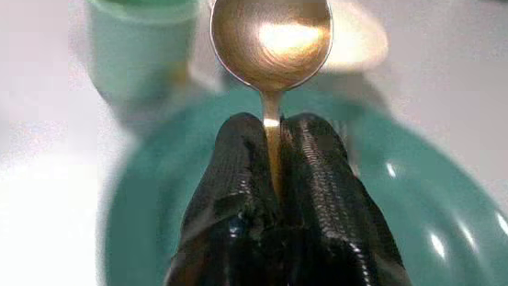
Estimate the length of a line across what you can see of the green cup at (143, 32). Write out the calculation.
True size ≈ 7.1 cm
Endpoints: (90, 37), (194, 29)
Apparent size = √((194 − 90)² + (37 − 29)²) = 104 px
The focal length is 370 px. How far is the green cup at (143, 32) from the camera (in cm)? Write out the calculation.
Distance from the camera = focal length × true size ÷ apparent size = 370 × 7.1 ÷ 104 = 25.3 cm
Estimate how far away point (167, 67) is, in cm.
26.1
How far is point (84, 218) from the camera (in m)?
0.20
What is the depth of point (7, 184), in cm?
20.8
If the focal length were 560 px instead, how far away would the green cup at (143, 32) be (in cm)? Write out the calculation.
Distance from the camera = focal length × true size ÷ apparent size = 560 × 7.1 ÷ 104 = 38.2 cm
